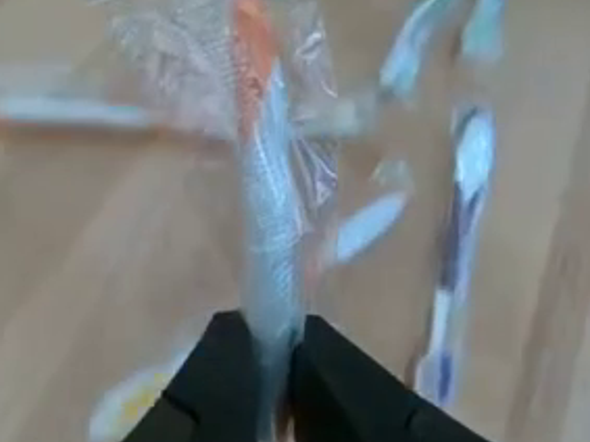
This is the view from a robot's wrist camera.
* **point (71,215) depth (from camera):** 0.257 m
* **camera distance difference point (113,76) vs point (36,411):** 0.080 m
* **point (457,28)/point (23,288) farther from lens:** Point (457,28)
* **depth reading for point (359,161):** 0.327 m
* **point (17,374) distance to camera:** 0.220 m
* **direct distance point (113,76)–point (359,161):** 0.121 m
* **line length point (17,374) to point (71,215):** 0.066 m
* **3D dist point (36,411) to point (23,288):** 0.045 m
